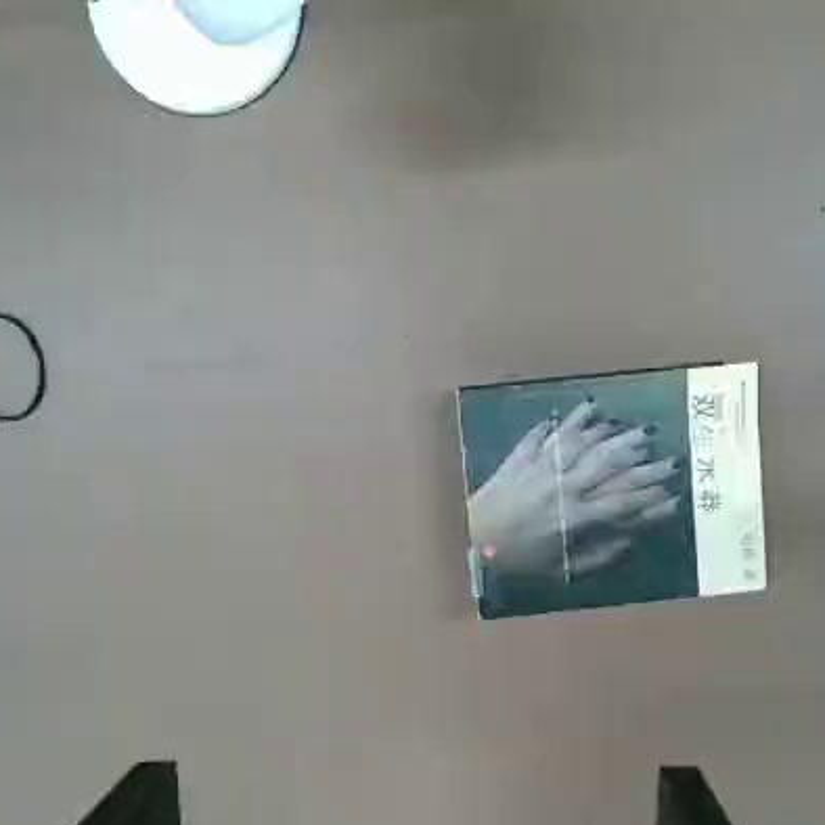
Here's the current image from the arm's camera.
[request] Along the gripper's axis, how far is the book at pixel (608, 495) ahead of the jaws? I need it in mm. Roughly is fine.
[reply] Around 425 mm forward.
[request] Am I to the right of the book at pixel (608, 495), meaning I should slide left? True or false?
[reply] False.
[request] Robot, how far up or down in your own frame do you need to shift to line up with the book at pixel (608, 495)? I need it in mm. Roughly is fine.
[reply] Around 11 mm up, I think.
